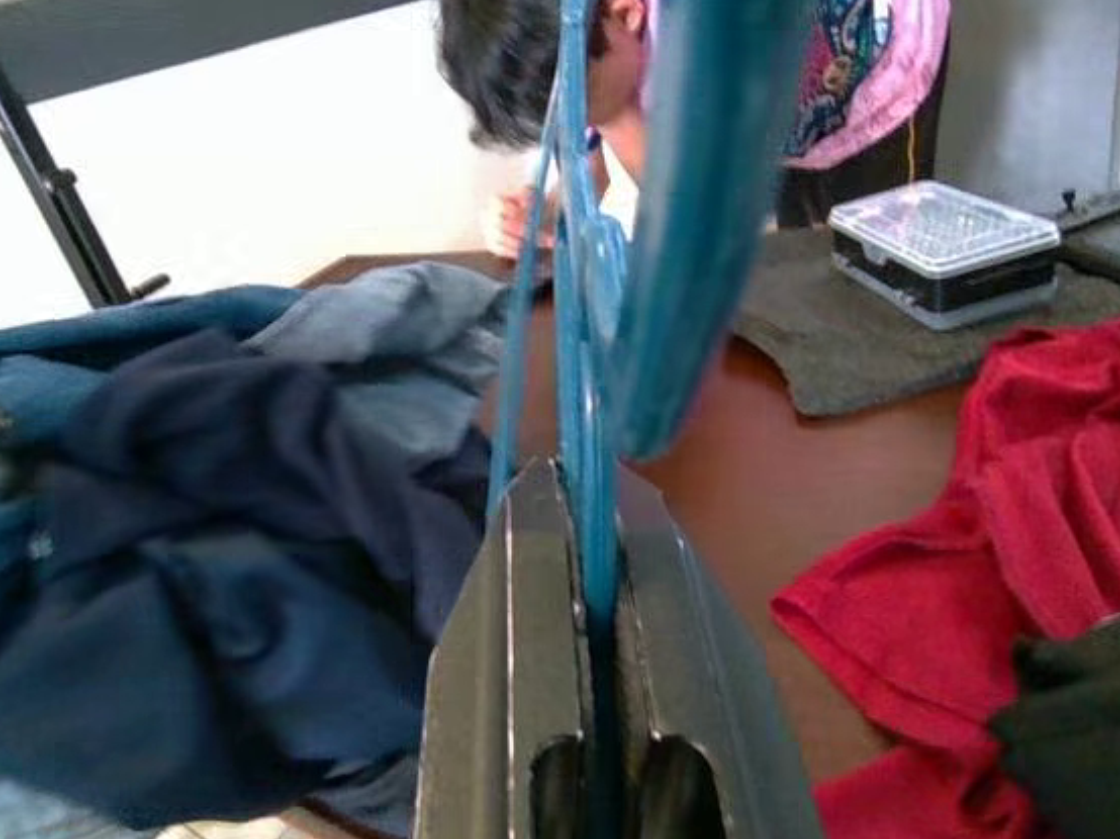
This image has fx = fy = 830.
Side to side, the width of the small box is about 15.4 cm.
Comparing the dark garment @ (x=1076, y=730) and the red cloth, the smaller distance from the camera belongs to the dark garment.
